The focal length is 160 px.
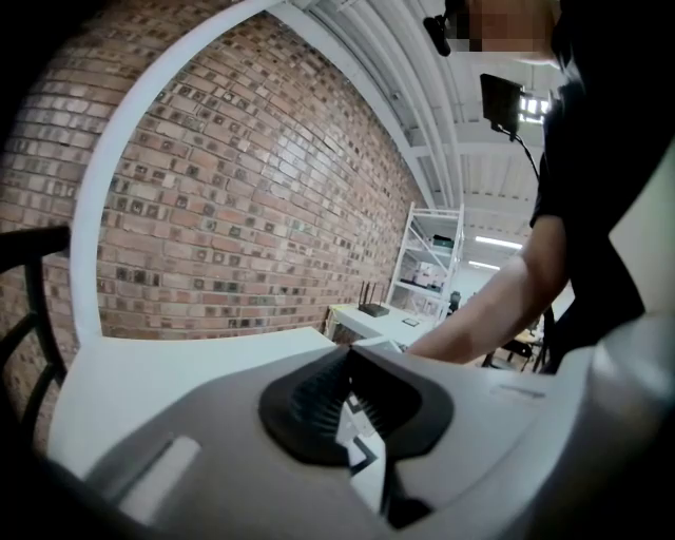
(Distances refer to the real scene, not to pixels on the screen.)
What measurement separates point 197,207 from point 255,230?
255mm

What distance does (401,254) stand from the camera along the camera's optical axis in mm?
1769

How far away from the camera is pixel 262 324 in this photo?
0.75 m

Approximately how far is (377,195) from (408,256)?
1114 millimetres

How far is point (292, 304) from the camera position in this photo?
0.87 metres

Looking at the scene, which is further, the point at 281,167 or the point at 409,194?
the point at 409,194

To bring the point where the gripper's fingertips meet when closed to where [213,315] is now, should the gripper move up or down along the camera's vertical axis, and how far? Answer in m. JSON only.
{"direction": "down", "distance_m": 0.156}

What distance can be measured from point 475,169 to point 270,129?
2.46 metres

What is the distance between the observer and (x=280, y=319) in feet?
2.71

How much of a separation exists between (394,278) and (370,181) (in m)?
1.07

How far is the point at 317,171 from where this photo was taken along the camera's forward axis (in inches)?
31.48

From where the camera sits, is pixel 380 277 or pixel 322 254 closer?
pixel 322 254

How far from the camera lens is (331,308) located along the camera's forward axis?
1.10m

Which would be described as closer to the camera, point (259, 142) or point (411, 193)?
point (259, 142)

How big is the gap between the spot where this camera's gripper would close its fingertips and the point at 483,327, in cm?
16.2

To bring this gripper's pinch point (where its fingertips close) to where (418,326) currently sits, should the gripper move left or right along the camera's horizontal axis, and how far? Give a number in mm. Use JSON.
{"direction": "right", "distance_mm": 631}

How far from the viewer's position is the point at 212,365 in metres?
0.29

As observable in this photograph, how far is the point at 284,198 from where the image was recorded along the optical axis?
0.71m

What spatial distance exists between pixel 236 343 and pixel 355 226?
100.2cm

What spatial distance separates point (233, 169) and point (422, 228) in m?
2.22

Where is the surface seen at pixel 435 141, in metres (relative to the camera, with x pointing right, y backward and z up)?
(0.991, -1.247, 1.312)

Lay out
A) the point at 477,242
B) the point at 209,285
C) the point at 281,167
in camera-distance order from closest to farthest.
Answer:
the point at 209,285
the point at 281,167
the point at 477,242

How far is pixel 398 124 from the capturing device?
45.62 inches

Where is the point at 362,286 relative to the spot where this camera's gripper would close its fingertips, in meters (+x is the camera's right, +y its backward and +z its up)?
(0.190, -1.263, -0.110)

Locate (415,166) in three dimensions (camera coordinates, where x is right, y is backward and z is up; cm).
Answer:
(91.6, -163.7, 123.9)

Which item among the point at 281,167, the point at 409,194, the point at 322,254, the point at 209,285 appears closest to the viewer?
the point at 209,285

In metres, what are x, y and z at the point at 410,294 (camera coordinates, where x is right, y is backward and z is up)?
(1.130, -2.384, -0.431)
